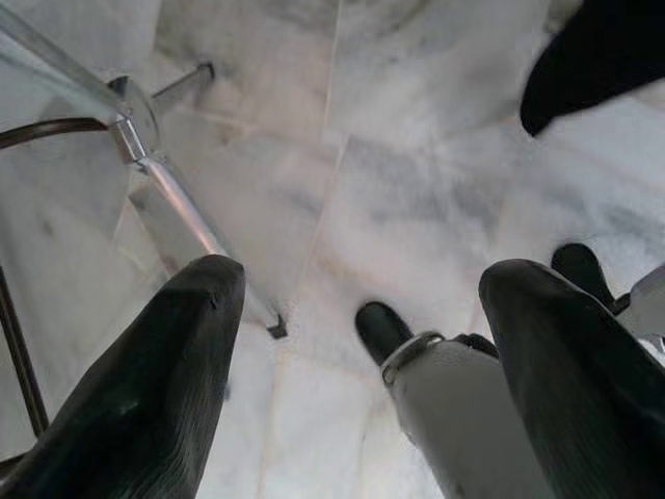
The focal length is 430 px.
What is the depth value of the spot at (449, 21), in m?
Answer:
0.68m, roughly.
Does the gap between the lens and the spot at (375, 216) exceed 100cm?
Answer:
No.
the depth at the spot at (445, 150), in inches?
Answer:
Approximately 26in.
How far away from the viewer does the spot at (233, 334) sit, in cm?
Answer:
The spot at (233, 334) sits about 10cm away.
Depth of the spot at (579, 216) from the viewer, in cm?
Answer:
Estimated at 64cm.
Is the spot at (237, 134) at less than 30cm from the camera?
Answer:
No.
